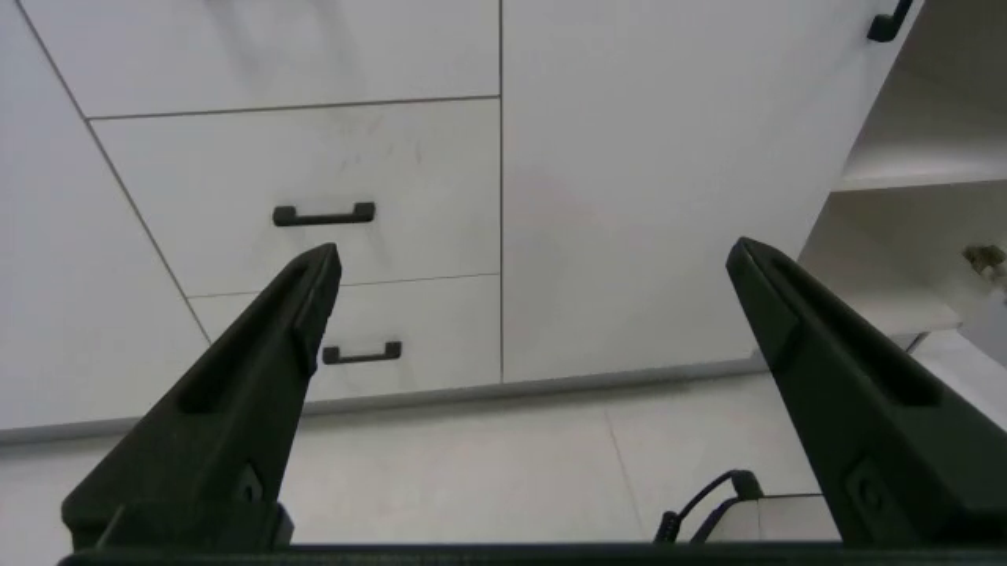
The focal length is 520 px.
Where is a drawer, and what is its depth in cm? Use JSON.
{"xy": [214, 167], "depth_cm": 50.1}
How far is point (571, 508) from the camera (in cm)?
73.5
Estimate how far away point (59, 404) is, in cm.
68.5
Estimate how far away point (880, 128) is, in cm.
71.8
